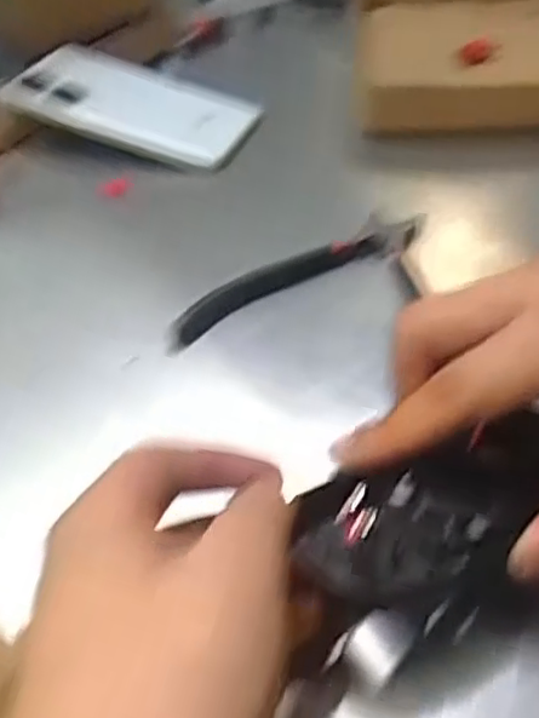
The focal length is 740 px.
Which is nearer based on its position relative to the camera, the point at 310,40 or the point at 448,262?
the point at 448,262

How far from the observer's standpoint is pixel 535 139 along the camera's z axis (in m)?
0.468

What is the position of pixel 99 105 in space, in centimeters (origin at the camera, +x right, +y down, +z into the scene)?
(-11.4, -17.0, 48.2)

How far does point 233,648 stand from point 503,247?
408 mm

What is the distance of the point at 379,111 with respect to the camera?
1.521 ft

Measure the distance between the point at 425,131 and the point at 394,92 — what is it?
0.039 meters

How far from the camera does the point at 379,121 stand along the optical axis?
471mm

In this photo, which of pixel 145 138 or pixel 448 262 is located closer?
pixel 145 138

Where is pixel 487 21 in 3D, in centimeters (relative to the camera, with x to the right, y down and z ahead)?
(19.0, -29.4, 62.5)

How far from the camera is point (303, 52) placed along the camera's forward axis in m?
0.669

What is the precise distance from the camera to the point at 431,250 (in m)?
0.518

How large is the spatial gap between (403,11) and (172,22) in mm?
203

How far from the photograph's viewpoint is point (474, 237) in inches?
19.94

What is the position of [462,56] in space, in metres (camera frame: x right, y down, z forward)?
(0.141, -0.221, 0.526)

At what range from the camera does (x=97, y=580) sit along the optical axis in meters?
0.181

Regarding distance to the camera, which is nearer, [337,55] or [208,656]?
[208,656]

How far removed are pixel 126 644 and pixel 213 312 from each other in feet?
0.689

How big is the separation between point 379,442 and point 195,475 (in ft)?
0.202

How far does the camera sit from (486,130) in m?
0.469

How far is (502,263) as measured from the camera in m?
0.514

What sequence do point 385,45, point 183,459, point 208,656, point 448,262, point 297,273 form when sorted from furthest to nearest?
point 385,45 > point 448,262 > point 297,273 > point 183,459 > point 208,656

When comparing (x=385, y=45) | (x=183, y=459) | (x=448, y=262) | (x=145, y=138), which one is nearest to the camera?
(x=183, y=459)

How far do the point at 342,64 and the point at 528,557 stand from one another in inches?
21.96
